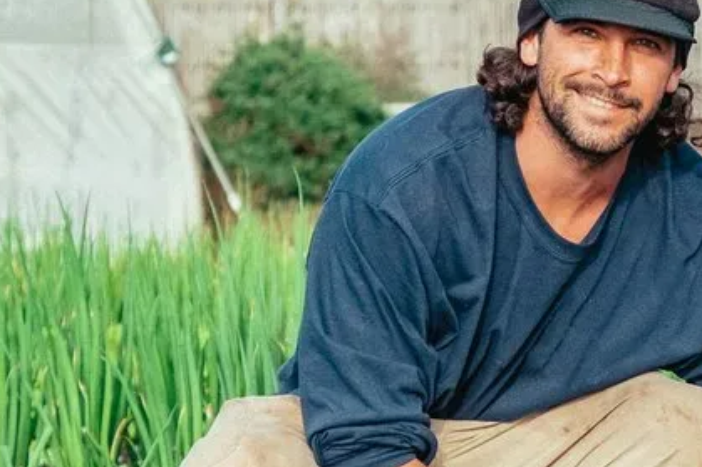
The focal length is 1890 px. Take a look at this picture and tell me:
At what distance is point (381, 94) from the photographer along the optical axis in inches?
584

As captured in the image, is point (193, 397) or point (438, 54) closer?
point (193, 397)

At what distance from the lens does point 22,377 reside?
333cm

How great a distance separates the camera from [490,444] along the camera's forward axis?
2.49 metres

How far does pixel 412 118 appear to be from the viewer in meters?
2.36

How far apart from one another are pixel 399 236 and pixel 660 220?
1.30ft

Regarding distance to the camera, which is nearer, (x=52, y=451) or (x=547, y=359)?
(x=547, y=359)

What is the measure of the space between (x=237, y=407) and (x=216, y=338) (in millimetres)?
911

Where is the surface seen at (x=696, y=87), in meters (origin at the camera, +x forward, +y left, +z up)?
(2.65, -0.48, 0.20)

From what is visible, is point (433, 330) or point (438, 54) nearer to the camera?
point (433, 330)

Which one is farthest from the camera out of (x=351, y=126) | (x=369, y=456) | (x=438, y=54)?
(x=438, y=54)

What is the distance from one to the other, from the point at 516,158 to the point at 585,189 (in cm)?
9

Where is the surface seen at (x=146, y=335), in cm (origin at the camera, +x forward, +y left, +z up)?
(335, 36, -18)

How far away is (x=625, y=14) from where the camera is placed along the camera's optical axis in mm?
2196

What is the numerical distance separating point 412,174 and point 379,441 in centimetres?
33

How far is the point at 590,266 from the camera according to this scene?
240cm

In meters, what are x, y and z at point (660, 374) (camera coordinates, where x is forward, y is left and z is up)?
(2.49, -0.41, -0.18)

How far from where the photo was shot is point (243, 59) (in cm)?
1338

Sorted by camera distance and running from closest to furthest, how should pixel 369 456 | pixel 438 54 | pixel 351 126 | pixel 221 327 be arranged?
pixel 369 456 < pixel 221 327 < pixel 351 126 < pixel 438 54

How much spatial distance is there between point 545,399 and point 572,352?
2.9 inches

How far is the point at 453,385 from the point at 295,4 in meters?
12.9

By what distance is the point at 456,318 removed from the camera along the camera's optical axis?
7.68 ft

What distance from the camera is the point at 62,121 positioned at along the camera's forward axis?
897 centimetres
